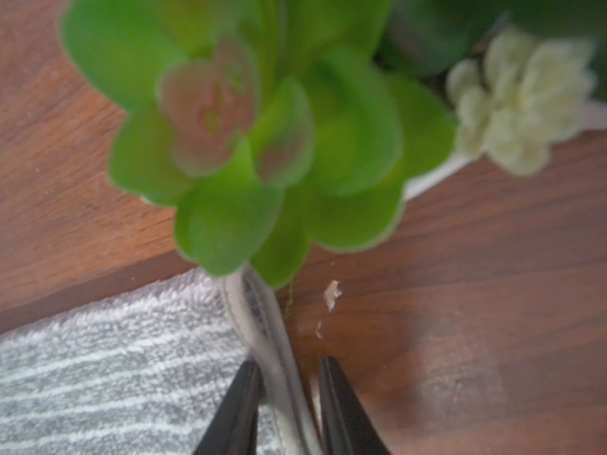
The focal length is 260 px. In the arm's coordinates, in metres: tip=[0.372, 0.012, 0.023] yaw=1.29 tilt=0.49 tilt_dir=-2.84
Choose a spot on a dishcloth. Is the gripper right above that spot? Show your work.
Dishcloth: at (63, 386)
Spot straight below the gripper: (277, 374)
Error right in the picture ~ -0.109 m
Error up in the picture ~ -0.024 m
Picture right, in the arm's axes = (cos(yaw), sin(yaw)) = (cos(1.29), sin(1.29)) = (0.277, 0.961)
Picture up, in the arm's axes = (-sin(yaw), cos(yaw)) = (-0.961, 0.277)
Move = error right * picture right + error up * picture up = -0.109 * (0.277, 0.961) + (-0.024) * (-0.961, 0.277) = (-0.007, -0.111) m
Target = tip + move = (0.372, 0.012) + (-0.007, -0.111) = (0.365, -0.099) m
Length of the move = sqrt((-0.007)**2 + (-0.111)**2) = 0.111 m
Lined up (within 0.02 m)? 0.111 >= 0.02, so no
